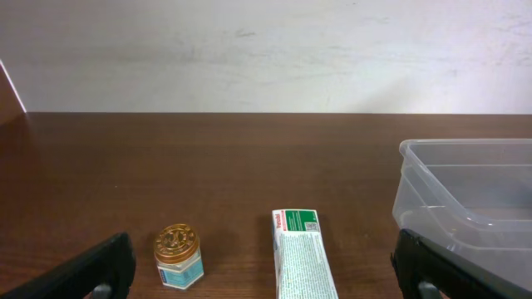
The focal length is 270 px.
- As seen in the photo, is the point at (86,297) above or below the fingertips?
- In the photo, the point at (86,297) is below the fingertips.
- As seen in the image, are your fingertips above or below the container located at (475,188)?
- In the image, the fingertips are below the container located at (475,188).
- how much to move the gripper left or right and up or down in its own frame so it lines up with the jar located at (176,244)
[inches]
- The alignment correction needed for the jar located at (176,244) in the gripper's own frame is 3.2 in to the left and 4.4 in down.
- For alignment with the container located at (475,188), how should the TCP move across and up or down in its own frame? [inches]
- Move the gripper 10.4 in to the right and 4.6 in down.
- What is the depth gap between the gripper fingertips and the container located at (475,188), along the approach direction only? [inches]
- About 8.3 in.
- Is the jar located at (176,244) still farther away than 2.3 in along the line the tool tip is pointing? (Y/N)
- Y.
